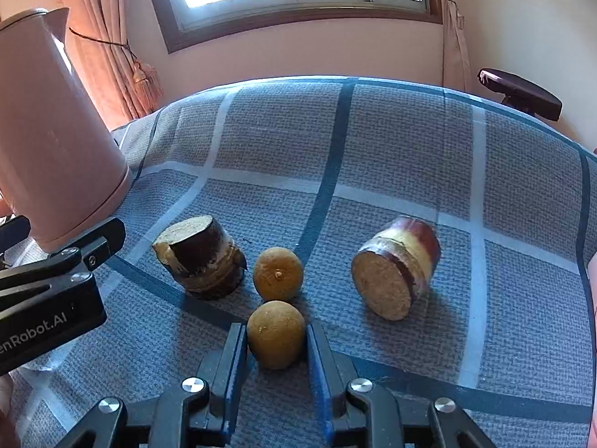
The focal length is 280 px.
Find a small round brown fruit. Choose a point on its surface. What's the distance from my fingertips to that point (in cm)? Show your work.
Where the fingertips would meet: at (275, 336), depth ≈ 12.9 cm
Small round brown fruit: at (276, 326), depth ≈ 11.2 cm
Ahead = object depth − fingertip depth = 11.2 − 12.9 = -1.7 cm
Right of the fingertips ≈ 0.0 cm
Down from the fingertips ≈ -0.9 cm
Total distance = √(ahead² + right² + down²) = √((-1.7)² + 0.0² + (-0.9)²) = 1.9 cm
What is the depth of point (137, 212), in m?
0.219
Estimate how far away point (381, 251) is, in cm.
11.2
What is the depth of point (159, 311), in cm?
15.2
